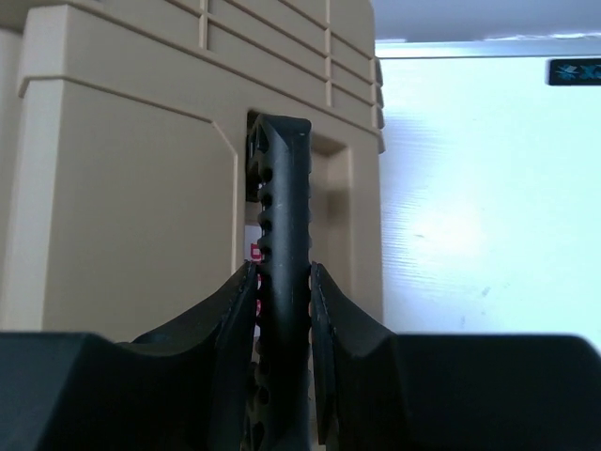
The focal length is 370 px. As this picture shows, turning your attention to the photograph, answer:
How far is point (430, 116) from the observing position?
0.47 m

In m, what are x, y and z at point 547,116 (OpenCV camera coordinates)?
(0.297, -0.137, 0.437)

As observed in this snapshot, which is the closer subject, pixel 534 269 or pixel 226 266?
pixel 226 266

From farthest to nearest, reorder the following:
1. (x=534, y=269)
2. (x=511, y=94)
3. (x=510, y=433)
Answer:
(x=511, y=94), (x=534, y=269), (x=510, y=433)

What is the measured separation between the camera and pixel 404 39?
492 millimetres

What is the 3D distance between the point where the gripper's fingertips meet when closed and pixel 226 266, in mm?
35

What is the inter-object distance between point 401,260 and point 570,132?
248 mm

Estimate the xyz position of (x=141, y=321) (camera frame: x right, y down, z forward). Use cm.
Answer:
(-6.4, 3.7, 14.7)

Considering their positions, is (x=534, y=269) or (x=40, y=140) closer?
(x=40, y=140)

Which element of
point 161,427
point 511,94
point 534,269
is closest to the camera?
point 161,427

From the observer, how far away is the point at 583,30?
44.0cm

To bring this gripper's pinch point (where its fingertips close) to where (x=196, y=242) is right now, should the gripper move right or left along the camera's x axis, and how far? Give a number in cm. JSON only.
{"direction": "left", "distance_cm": 4.0}

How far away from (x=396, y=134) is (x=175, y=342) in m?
0.46

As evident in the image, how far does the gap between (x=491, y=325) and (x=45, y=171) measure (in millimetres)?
444

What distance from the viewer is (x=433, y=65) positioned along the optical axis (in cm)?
47.7

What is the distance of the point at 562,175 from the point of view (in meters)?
0.42

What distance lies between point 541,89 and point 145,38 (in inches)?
18.45

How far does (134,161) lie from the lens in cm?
15.0

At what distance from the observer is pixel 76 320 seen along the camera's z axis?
13.6 centimetres

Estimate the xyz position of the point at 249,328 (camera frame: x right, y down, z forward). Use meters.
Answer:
(-0.016, 0.030, 0.112)

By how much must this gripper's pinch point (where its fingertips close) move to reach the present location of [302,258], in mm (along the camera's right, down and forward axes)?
(7, -7, -21)

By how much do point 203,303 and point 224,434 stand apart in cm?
3.3

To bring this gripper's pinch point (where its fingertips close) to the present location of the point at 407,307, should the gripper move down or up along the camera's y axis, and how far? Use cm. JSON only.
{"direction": "down", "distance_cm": 7.6}

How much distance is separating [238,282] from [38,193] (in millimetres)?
86

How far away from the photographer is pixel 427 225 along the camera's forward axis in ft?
1.48

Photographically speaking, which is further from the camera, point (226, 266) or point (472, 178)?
point (472, 178)

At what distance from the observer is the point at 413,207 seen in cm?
45.9
